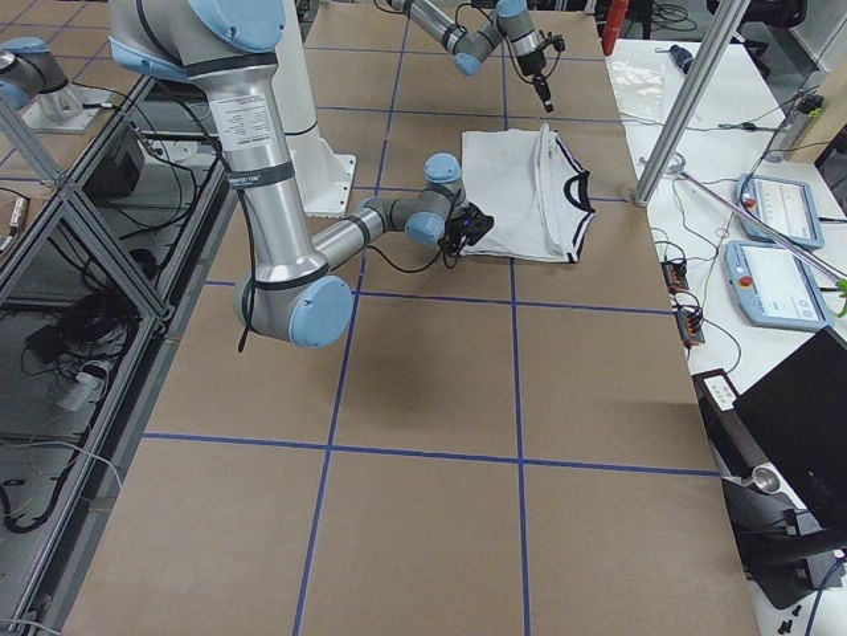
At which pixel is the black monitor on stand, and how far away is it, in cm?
(786, 514), 99.3 cm
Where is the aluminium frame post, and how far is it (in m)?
(727, 23), 1.012 m
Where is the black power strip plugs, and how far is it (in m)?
(690, 322), 1.289 m
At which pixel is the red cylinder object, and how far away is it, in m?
(614, 21), 2.016 m
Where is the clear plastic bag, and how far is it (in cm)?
(643, 90), 196.9 cm
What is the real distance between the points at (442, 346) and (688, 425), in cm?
56.2
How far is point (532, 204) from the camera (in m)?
1.436
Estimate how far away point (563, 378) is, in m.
1.121
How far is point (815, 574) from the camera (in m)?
0.953
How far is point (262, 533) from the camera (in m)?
0.930
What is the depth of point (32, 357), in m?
1.978
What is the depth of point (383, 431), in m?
1.047
